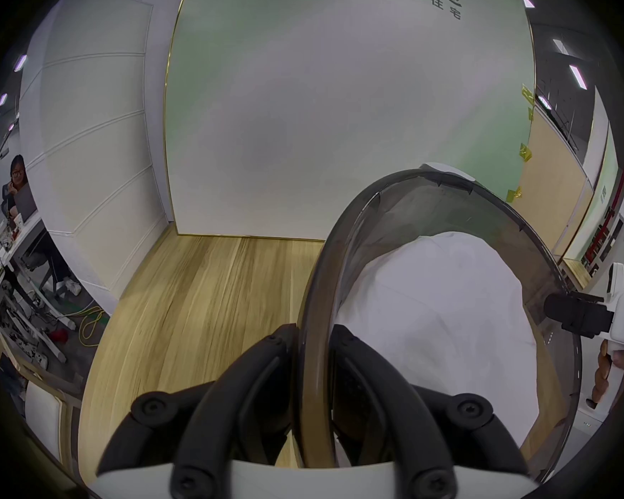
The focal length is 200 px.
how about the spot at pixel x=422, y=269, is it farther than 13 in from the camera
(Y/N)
N.
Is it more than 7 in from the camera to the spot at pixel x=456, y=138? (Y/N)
Y.
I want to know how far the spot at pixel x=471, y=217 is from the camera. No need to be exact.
8 in.
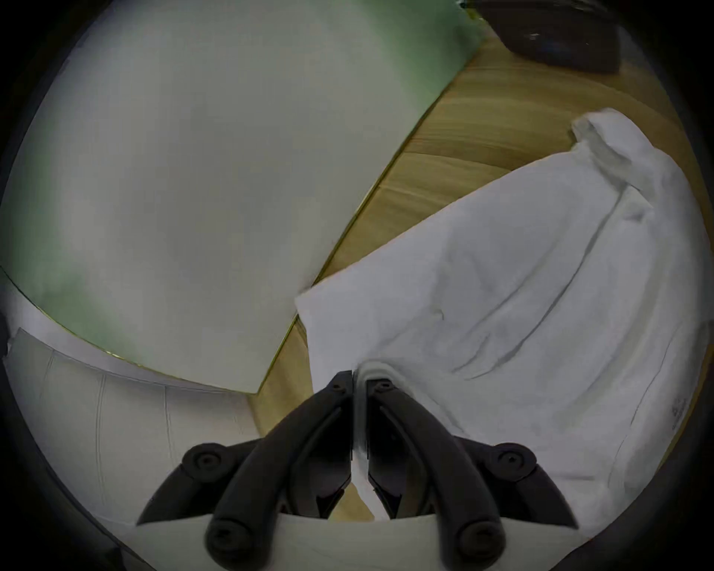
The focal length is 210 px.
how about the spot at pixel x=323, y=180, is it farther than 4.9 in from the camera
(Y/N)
Y.
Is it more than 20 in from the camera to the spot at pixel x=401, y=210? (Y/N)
N.
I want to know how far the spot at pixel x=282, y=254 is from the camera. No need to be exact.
12 in.
